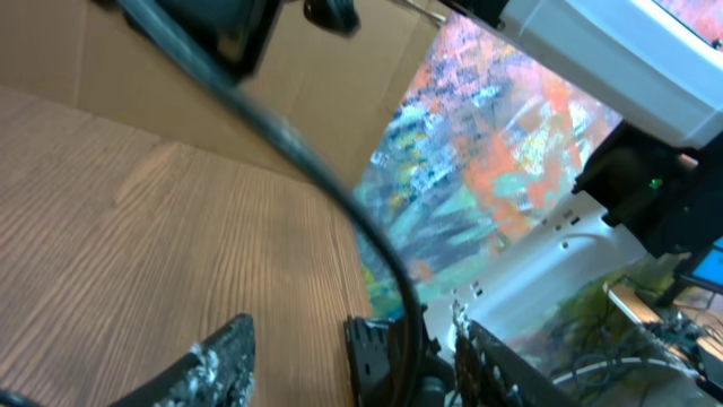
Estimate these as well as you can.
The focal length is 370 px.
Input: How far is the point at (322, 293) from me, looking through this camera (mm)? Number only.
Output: 594
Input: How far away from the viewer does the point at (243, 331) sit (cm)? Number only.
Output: 8.5
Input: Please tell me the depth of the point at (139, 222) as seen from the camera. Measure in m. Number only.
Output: 0.542
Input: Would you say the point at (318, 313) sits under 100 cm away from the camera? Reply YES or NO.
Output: YES
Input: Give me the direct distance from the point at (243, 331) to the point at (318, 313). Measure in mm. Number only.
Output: 491
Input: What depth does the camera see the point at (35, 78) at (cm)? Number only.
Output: 66.0
